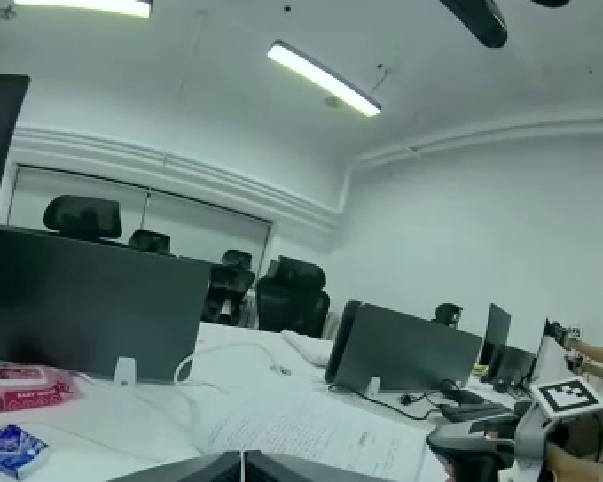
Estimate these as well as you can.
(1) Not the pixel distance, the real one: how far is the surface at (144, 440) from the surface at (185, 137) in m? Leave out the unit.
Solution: 3.33
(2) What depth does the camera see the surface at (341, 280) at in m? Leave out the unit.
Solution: 3.72
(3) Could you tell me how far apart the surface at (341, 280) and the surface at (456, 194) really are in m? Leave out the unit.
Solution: 1.75
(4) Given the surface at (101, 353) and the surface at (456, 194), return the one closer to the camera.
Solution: surface at (101, 353)
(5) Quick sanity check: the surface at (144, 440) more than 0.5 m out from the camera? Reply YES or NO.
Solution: NO
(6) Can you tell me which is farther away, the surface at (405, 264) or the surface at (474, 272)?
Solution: surface at (405, 264)
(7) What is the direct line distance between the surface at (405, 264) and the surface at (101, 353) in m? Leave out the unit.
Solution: 3.09
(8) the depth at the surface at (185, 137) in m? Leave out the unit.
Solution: 3.00
